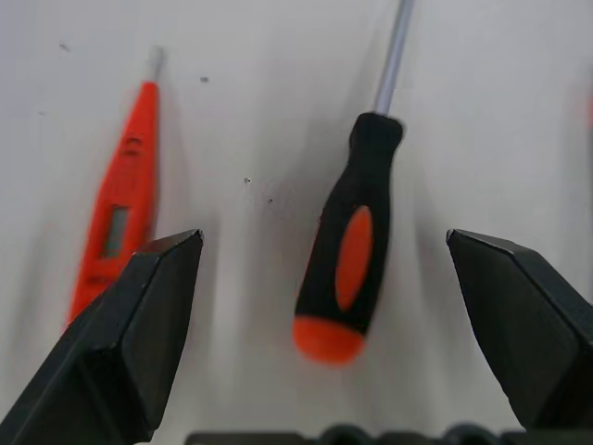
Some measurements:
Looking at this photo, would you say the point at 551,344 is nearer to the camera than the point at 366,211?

Yep

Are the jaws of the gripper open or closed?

The jaws of the gripper are open.

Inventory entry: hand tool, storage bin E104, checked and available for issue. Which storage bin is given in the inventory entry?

The inventory entry gives storage bin E104.

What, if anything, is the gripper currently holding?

The gripper is not holding anything.

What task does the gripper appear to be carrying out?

The gripper appears to be moving into position to pick up the screwdriver.

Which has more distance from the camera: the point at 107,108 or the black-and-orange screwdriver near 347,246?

point at 107,108

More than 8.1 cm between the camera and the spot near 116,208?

Yep

